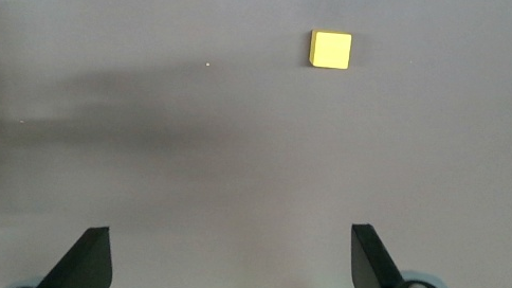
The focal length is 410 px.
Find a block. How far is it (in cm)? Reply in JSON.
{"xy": [332, 50], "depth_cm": 57.9}
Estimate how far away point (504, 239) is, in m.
0.695
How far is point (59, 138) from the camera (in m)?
0.660
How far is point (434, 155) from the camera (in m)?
0.663
